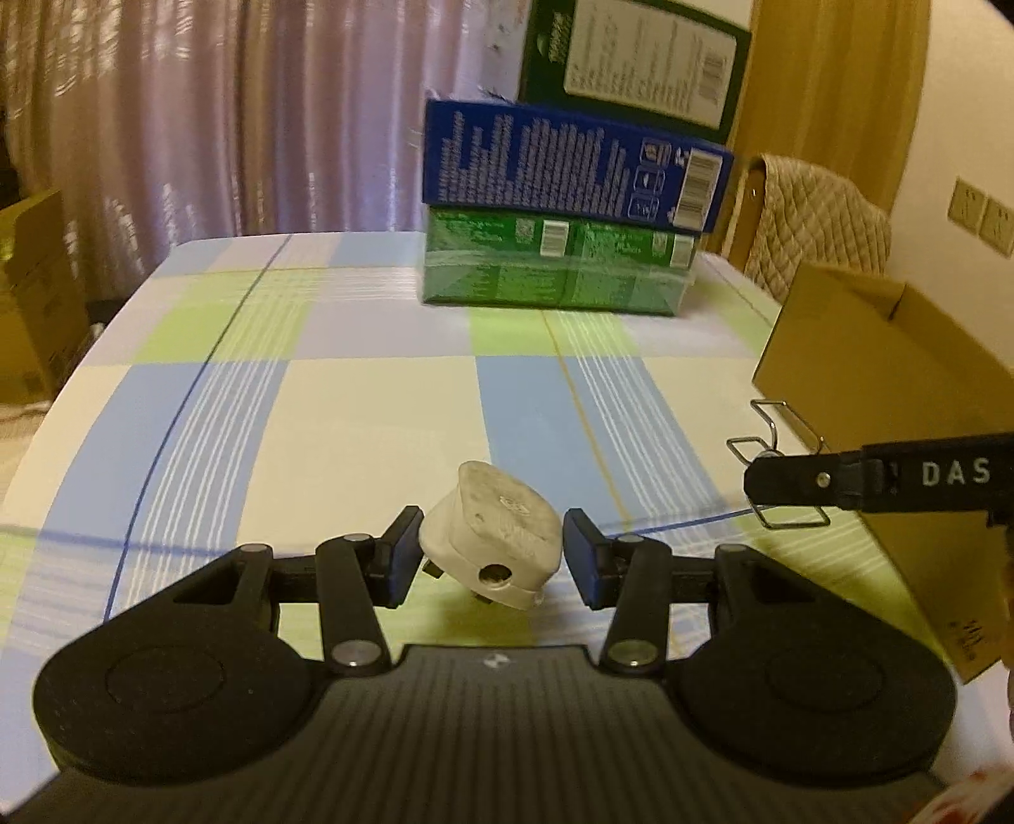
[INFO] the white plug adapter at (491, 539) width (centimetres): 4.1
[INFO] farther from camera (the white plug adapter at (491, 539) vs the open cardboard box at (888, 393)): open cardboard box
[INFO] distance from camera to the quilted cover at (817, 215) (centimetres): 59.0
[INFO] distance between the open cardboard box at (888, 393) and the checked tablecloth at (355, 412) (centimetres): 36.7
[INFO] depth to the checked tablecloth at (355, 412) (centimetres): 30.3
